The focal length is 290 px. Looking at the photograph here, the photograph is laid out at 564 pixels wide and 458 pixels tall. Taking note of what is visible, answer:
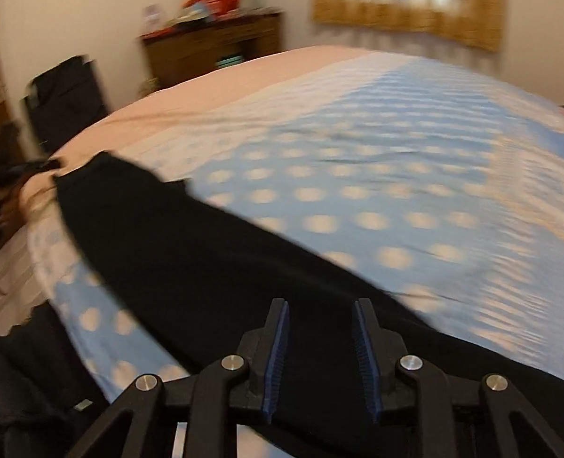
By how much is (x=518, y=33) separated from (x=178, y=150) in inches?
88.02

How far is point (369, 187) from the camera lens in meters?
0.36

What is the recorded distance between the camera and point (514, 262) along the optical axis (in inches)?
9.50

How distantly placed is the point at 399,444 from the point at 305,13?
2839 mm

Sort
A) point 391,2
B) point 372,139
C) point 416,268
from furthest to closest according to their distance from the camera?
1. point 391,2
2. point 372,139
3. point 416,268

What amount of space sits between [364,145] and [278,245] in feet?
0.84

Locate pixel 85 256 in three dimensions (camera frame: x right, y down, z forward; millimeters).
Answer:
(-265, 35, 321)

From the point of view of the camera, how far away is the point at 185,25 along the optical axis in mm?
1583

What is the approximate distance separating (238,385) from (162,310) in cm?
21.5

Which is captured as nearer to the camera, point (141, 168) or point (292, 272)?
point (292, 272)

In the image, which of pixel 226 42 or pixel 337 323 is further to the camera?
pixel 226 42

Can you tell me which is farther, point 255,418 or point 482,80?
point 482,80

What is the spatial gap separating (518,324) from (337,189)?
0.27 meters

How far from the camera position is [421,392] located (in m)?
0.06

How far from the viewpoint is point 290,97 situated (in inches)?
25.73

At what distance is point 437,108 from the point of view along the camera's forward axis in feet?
1.88

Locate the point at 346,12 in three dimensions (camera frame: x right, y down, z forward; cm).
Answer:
(46.1, -176.0, 181.9)

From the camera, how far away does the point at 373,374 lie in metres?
0.07

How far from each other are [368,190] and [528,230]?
0.748 feet

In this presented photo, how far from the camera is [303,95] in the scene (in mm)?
662

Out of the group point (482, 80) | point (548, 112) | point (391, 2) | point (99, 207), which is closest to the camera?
point (99, 207)

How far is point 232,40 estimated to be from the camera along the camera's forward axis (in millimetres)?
1954

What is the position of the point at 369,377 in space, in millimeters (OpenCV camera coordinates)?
(24, 42, 71)
